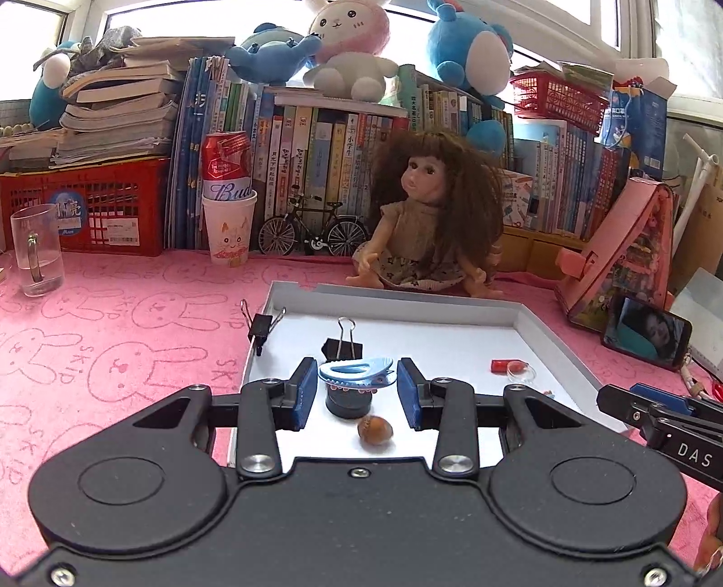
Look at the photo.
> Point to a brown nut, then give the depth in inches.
column 375, row 430, 8 inches
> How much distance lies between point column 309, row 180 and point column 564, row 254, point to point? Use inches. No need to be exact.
about 16 inches
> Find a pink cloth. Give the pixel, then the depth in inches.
column 113, row 343, 10 inches
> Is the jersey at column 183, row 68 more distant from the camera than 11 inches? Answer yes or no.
not in this picture
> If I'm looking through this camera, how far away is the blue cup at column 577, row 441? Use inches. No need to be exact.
not in the image
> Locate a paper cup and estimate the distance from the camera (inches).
column 229, row 226, 16 inches
